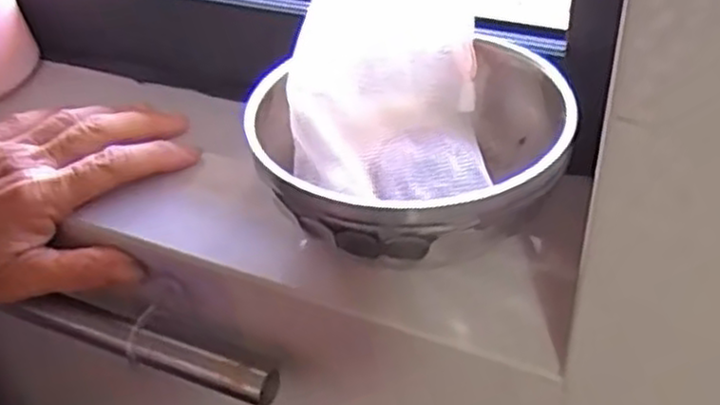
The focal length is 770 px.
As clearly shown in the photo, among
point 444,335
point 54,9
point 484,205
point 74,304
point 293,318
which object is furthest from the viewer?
point 54,9

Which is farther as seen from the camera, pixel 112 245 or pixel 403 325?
pixel 112 245

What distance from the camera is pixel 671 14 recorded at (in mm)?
463

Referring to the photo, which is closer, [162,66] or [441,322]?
[441,322]

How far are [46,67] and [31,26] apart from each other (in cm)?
2.7

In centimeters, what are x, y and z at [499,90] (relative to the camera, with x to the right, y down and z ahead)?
(7.0, -5.6, 38.7)

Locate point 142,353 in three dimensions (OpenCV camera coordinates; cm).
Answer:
(-10.1, 7.0, 35.6)

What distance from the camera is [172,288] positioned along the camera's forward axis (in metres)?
0.362

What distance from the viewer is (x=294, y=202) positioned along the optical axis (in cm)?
29.4

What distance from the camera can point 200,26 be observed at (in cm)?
44.9

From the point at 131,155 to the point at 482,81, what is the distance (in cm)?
17.8

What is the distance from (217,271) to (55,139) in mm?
117

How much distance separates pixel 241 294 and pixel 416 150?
0.101 metres

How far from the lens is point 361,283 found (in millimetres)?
325

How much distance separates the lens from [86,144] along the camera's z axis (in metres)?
0.384

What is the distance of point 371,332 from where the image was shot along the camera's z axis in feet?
1.047

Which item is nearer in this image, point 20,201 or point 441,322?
point 441,322

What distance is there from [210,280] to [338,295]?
0.209 feet

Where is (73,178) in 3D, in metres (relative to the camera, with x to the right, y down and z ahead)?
(-0.137, -0.012, 0.368)

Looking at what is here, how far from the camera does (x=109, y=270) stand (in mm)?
361

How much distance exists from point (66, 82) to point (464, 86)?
0.273 metres

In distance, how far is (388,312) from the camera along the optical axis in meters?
0.316

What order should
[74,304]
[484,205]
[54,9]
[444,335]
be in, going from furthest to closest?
[54,9], [74,304], [444,335], [484,205]
